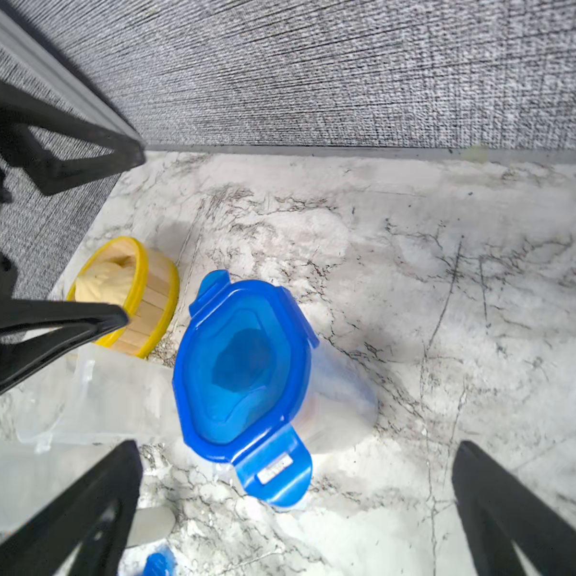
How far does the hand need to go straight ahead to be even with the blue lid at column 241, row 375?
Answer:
Approximately 68 millimetres
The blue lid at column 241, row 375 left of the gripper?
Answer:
Yes
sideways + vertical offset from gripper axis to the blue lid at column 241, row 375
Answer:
Left by 31 millimetres, down by 30 millimetres
